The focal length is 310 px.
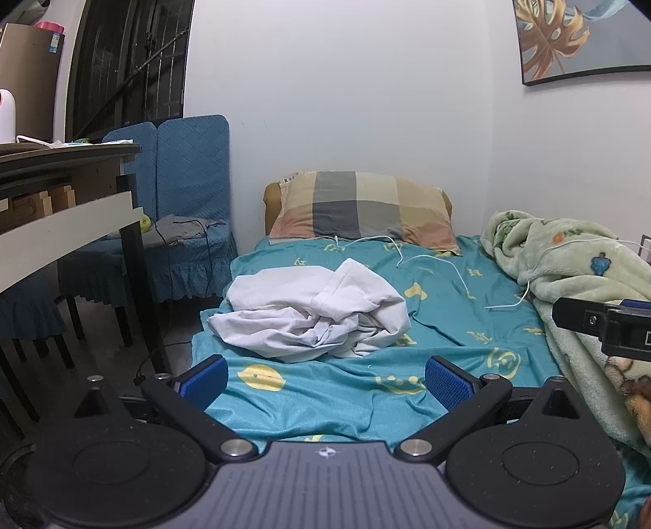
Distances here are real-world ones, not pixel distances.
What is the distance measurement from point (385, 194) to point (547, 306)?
81.0cm

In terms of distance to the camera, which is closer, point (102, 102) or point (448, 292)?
point (448, 292)

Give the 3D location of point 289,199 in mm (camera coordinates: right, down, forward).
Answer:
(-145, -262, 1221)

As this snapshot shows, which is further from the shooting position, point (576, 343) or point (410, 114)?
point (410, 114)

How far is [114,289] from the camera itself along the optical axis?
3.161ft

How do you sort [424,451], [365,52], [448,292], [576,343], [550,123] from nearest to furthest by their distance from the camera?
1. [424,451]
2. [576,343]
3. [448,292]
4. [550,123]
5. [365,52]

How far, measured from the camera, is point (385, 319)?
456 mm

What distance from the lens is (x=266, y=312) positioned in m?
0.47

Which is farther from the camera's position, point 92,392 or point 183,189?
point 183,189

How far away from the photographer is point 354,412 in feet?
1.13

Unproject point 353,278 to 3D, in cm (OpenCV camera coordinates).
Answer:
(4.5, 2.2, 49.4)

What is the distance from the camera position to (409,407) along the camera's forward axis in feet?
1.16

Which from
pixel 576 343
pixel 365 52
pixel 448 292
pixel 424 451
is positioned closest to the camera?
pixel 424 451

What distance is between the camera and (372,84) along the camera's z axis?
126.8 cm

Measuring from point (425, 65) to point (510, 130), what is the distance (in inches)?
20.55

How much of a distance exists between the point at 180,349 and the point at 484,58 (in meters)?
2.02

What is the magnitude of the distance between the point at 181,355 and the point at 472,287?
103.9 centimetres

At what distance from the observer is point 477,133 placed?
134.3cm

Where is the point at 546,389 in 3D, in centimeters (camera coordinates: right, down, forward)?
(7.1, 3.9, 7.3)

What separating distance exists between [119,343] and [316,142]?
4.168ft

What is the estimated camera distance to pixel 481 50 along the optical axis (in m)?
1.18

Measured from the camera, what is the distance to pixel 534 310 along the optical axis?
61.9 cm

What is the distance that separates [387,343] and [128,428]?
43.4cm
